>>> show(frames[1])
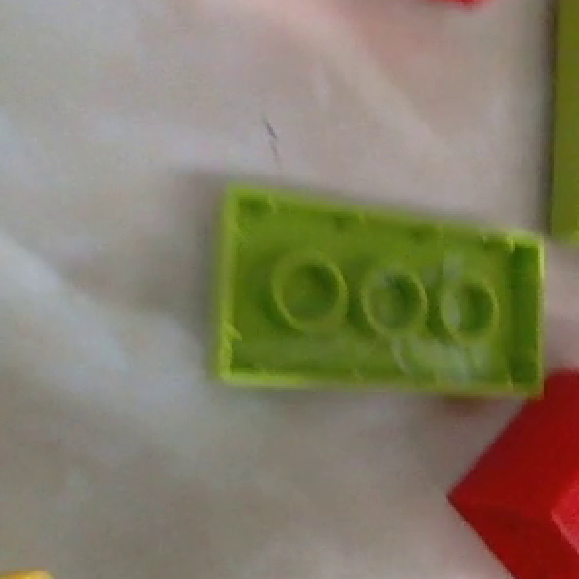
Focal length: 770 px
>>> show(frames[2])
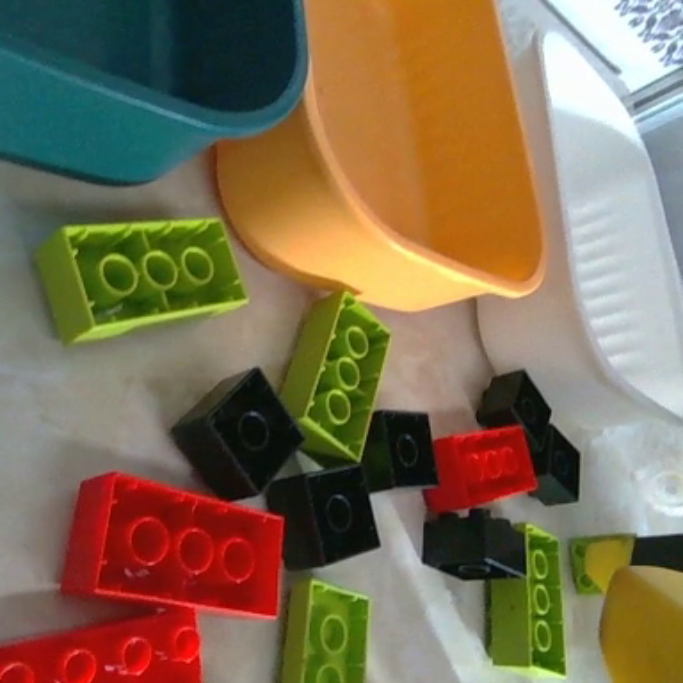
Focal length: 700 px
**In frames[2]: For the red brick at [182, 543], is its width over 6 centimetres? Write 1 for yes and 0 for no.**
0

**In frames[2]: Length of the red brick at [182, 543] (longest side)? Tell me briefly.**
Roughly 6.7 centimetres.

